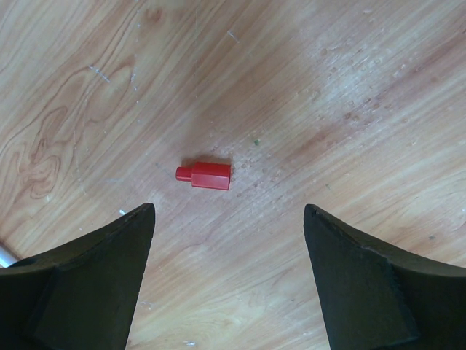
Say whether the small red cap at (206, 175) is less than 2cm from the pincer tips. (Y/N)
N
